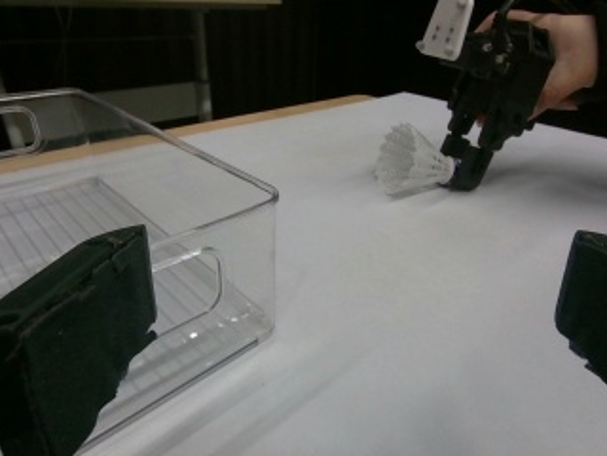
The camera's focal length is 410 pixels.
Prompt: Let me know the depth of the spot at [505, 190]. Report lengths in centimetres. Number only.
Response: 38.1

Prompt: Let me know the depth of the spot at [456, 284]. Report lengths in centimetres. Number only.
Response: 25.4

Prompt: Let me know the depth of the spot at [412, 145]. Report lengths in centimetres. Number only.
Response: 35.1

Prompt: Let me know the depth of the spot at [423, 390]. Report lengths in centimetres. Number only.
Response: 18.5

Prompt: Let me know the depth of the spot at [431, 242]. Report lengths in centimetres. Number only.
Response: 29.7

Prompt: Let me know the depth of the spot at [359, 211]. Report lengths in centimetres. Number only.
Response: 33.4

